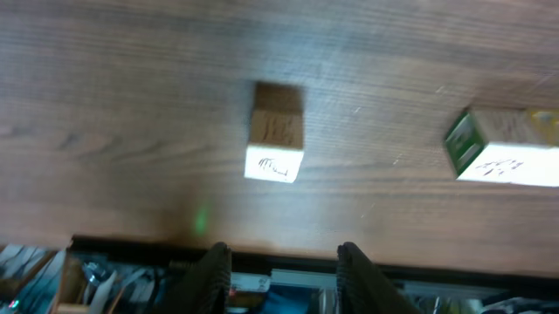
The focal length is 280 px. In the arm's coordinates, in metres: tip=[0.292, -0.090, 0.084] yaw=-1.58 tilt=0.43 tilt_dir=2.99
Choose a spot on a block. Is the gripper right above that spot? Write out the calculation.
Block: pixel (274, 149)
Where the gripper would land: (290, 88)
Gap right in the picture ≈ -0.007 m
Gap up in the picture ≈ -0.018 m
Picture right, in the arm's axes = (cos(yaw), sin(yaw)) = (cos(-1.58), sin(-1.58)) = (-0.009, -1.000)
Picture up, in the arm's axes = (-sin(yaw), cos(yaw)) = (1.000, -0.009)
Move = gap right × picture right + gap up × picture up = -0.007 × (-0.009, -1.000) + (-0.018) × (1.000, -0.009) = (-0.018, 0.007) m
Target = tip + move = (0.292, -0.090) + (-0.018, 0.007) = (0.274, -0.083) m
Length of the move = √((-0.018)² + 0.007²) = 0.019 m
Lined up (within 0.02 m)? 0.019 < 0.02, so yes
